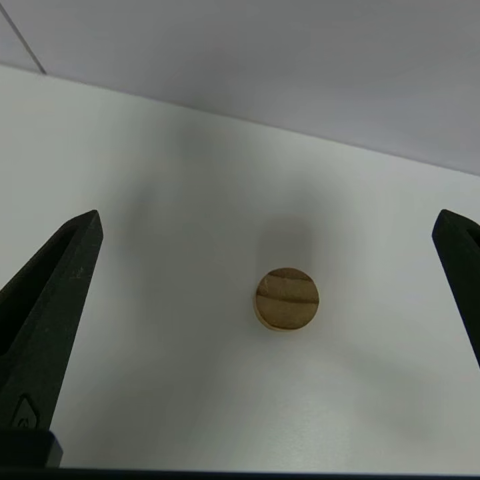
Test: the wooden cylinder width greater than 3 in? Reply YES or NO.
NO.
